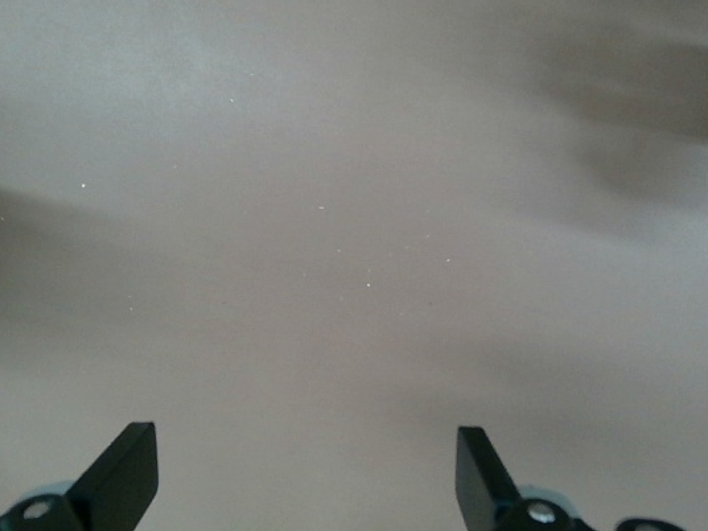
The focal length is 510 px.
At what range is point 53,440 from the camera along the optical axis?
2.005 ft

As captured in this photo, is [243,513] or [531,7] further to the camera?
[243,513]

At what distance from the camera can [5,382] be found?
1.967 feet

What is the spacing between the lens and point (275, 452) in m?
0.611

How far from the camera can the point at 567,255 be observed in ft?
1.872

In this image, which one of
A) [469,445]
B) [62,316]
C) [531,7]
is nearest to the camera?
[469,445]

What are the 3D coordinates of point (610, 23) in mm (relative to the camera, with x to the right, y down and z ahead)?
(270, -255, 531)

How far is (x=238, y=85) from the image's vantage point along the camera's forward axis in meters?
0.544

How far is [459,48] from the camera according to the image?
53.6 centimetres

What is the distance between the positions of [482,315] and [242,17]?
41.7 centimetres

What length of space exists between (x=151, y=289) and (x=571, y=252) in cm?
47.5

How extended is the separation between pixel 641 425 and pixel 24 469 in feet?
2.428

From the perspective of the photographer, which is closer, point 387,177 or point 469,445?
point 469,445

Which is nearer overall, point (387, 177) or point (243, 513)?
point (387, 177)

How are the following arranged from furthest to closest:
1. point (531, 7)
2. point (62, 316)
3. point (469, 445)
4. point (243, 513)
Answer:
1. point (243, 513)
2. point (62, 316)
3. point (531, 7)
4. point (469, 445)

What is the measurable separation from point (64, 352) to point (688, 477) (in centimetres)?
75.1

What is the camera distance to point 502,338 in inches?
23.09

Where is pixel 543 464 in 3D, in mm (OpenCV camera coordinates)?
(224, 235, 610)

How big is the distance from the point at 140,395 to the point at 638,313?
1.911 ft

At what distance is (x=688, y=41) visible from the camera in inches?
21.02

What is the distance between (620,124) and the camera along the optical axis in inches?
21.56

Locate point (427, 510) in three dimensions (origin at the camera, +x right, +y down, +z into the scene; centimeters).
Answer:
(8.8, 29.5, 62.1)

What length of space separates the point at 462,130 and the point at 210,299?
0.338 m
